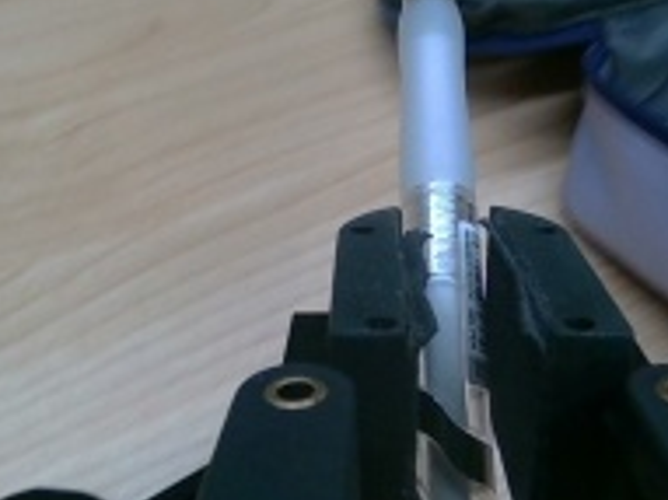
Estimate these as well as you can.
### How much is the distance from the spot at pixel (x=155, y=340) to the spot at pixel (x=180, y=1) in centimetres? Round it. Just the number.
15

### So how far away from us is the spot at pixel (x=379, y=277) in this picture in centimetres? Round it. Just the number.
9

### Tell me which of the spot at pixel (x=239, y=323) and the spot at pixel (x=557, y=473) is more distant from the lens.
spot at pixel (x=239, y=323)

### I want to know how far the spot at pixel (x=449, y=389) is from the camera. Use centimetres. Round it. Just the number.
9

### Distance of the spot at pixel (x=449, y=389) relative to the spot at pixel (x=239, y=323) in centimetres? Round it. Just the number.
10

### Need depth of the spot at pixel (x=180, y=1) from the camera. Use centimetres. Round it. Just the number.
28

